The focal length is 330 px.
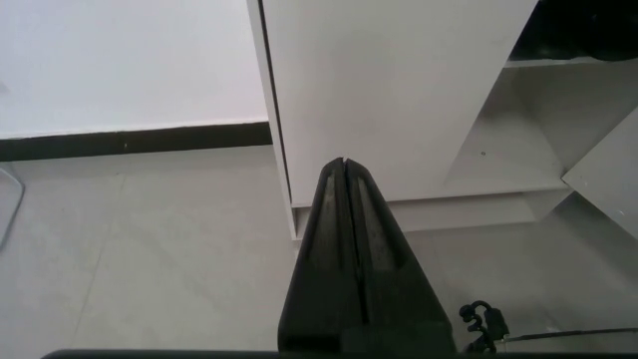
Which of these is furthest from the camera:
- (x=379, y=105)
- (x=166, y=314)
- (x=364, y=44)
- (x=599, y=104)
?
(x=166, y=314)

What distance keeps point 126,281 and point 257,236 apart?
0.196 meters

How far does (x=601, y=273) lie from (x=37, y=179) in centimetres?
92.3

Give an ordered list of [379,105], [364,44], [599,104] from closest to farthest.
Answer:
1. [364,44]
2. [379,105]
3. [599,104]

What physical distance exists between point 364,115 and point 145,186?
428mm

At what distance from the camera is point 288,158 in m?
0.333

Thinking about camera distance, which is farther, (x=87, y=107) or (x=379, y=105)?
(x=87, y=107)

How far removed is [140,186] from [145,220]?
69 mm

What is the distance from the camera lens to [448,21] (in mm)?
228

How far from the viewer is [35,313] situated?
440 mm

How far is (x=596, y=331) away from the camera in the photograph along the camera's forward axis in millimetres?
426

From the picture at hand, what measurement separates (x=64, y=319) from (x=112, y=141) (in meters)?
0.286

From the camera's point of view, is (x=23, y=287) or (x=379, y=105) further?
(x=23, y=287)

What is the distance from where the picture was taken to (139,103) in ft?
1.669

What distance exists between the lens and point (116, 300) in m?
0.448

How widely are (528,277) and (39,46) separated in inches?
29.67

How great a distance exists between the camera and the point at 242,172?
57.0cm

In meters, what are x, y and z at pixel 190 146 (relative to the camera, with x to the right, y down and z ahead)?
(-0.224, -0.069, 0.583)

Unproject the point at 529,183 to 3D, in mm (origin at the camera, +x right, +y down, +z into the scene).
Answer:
(280, -1, 416)

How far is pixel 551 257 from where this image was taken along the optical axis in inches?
19.01

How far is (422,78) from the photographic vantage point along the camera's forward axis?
0.874 ft

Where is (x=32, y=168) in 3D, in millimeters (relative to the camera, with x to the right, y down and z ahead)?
(-504, -29, 573)
